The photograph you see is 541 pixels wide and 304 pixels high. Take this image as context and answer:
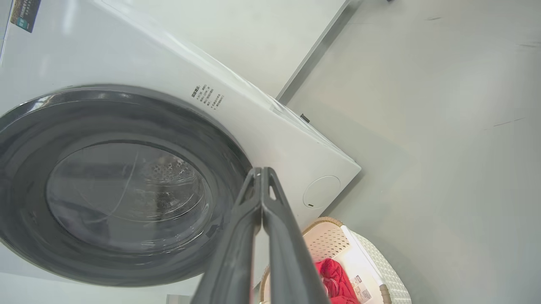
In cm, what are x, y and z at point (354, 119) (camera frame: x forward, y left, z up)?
(67.4, -27.3, 15.2)

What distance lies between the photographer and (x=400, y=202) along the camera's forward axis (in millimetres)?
466

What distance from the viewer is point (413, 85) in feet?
1.80

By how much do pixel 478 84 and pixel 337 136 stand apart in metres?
0.37

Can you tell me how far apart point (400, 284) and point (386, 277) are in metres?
0.07

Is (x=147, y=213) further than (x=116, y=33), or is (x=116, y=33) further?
(x=147, y=213)

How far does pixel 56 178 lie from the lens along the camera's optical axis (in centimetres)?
35.3

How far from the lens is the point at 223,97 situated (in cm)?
36.0

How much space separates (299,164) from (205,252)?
1.044 ft

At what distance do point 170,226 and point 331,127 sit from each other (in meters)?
0.60

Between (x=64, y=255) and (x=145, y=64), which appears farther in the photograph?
(x=64, y=255)

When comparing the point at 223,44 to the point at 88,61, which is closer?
the point at 88,61

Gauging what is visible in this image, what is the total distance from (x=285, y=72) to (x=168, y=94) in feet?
2.31

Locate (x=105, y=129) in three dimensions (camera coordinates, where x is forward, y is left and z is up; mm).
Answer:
(326, 265, 58)

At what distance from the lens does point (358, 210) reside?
54.7cm

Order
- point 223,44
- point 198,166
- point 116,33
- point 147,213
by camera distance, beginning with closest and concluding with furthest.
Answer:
point 116,33, point 198,166, point 147,213, point 223,44

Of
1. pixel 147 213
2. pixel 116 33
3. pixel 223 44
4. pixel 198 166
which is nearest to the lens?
pixel 116 33

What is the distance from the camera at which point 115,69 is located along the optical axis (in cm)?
29.6

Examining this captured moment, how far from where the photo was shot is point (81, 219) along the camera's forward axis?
0.42m

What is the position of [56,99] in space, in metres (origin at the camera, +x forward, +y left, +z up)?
(0.281, 0.305, 0.094)

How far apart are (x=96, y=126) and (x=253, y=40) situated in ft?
2.28

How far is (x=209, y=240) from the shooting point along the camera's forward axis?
0.50 metres

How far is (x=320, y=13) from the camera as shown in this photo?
2.762 ft
